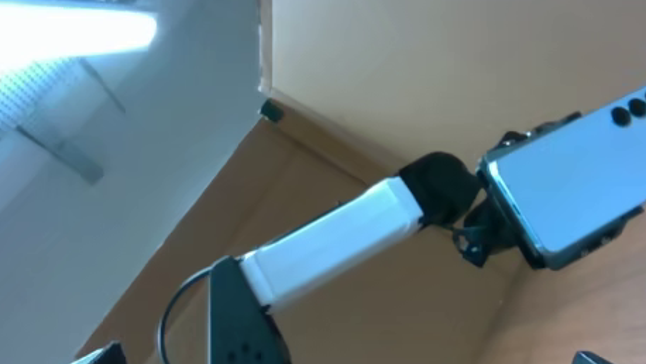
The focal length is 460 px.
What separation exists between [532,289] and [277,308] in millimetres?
664

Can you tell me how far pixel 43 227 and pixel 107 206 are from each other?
0.373 m

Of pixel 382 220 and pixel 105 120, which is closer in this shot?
pixel 382 220

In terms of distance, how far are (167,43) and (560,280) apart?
3183mm

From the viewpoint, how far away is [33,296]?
2642 millimetres

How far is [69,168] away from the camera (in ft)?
9.617

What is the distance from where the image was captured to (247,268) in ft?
1.386

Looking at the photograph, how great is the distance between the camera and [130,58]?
121.96 inches

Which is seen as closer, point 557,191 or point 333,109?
point 557,191

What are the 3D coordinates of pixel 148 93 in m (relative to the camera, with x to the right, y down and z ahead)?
(-1.170, -0.590, 3.173)

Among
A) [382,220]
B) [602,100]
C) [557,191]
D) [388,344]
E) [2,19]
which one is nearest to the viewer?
[557,191]

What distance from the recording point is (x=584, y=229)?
0.280 m

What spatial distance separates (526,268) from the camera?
1.000 metres

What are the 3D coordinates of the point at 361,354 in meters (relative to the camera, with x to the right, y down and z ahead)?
(0.085, 0.377, 0.976)

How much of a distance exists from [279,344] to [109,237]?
2.726 metres

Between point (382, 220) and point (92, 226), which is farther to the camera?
point (92, 226)

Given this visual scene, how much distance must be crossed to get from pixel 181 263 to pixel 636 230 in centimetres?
85.8

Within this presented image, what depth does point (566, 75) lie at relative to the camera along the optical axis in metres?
0.702

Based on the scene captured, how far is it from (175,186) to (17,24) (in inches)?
63.09

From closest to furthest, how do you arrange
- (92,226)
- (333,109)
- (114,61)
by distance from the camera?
(333,109)
(92,226)
(114,61)

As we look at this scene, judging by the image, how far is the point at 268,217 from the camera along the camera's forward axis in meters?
1.079

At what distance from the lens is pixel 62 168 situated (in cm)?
292.3

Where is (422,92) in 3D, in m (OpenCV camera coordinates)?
(0.201, -0.180, 0.923)
